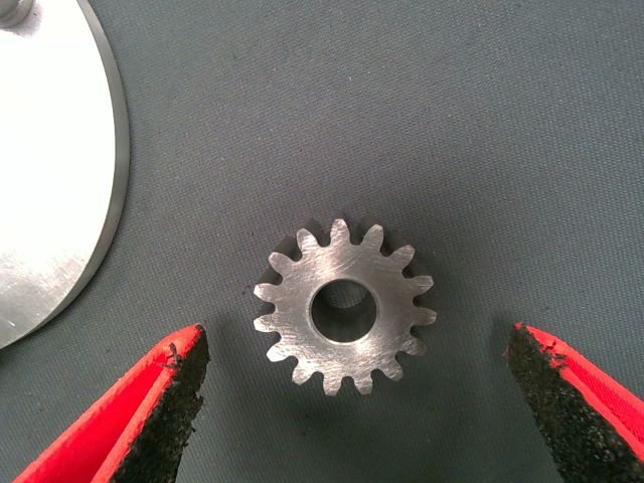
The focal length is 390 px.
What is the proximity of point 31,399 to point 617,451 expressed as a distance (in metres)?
0.154

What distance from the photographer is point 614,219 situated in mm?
109

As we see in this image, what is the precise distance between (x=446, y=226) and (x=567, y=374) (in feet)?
0.160

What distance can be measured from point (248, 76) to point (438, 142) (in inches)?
2.17

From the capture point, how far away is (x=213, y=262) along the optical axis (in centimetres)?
11.3

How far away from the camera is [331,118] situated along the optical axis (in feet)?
0.349

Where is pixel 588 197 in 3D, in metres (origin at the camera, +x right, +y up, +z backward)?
(0.074, 0.014, -0.108)

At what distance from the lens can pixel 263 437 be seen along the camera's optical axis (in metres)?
0.122

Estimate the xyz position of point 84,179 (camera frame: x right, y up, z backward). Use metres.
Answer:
(-0.065, 0.019, -0.103)

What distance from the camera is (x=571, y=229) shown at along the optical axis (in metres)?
0.110

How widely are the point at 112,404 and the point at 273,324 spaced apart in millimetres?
36

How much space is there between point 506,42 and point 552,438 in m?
0.097

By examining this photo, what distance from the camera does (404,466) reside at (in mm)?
122

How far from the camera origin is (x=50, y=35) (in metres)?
0.097

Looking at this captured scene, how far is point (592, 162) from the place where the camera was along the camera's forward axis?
10.7 cm

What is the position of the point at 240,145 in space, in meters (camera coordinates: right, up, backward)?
(-0.023, 0.029, -0.108)

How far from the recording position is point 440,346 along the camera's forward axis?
0.379ft

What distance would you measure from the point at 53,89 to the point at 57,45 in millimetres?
11
